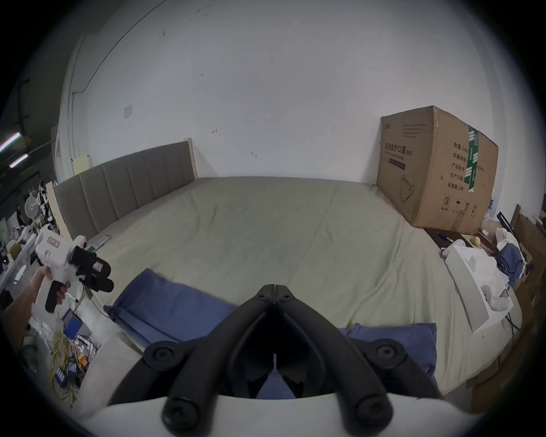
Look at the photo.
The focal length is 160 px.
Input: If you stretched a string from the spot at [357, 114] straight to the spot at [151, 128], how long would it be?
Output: Straight line: 196.6 centimetres.
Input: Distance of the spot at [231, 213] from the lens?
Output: 66.5 centimetres.
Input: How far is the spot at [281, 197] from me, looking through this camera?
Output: About 79.7 centimetres from the camera.
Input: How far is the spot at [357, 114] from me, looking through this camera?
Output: About 85.5 centimetres from the camera.
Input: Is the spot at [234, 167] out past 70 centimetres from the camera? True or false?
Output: True.
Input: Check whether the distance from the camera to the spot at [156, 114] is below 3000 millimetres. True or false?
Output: True.
